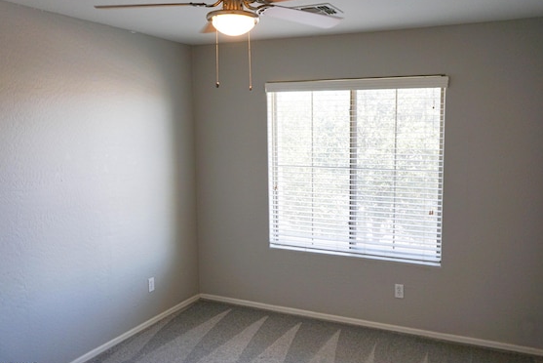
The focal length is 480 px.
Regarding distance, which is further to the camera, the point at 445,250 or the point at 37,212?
the point at 445,250

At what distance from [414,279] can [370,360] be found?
75 centimetres

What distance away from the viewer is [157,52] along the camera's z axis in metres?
4.00

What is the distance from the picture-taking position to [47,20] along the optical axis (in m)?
3.08

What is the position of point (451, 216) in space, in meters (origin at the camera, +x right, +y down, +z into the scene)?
(1.36, 0.26, 3.59)

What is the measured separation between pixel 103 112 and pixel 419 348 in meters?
2.92

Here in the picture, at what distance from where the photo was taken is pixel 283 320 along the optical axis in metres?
4.13

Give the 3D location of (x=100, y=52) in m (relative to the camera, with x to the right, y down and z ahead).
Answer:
(-1.23, -0.93, 3.48)

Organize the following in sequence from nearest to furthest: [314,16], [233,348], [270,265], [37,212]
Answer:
[314,16] → [37,212] → [233,348] → [270,265]

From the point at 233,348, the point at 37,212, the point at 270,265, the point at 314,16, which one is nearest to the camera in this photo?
the point at 314,16

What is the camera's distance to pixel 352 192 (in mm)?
3963

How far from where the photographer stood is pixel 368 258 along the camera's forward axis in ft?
12.9

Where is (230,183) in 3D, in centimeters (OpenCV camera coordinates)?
(-38, 2, 440)

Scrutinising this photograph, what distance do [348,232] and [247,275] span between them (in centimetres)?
106

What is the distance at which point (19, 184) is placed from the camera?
2.95 meters

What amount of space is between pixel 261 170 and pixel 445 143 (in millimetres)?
1563

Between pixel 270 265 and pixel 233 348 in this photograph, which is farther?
pixel 270 265

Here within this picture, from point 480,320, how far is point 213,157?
260cm

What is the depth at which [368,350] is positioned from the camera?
3.55m

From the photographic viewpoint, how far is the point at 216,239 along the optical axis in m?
4.53

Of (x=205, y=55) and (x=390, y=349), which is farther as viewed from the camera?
(x=205, y=55)

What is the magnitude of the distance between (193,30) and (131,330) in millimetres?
2416

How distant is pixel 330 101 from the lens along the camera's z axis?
3.94 meters
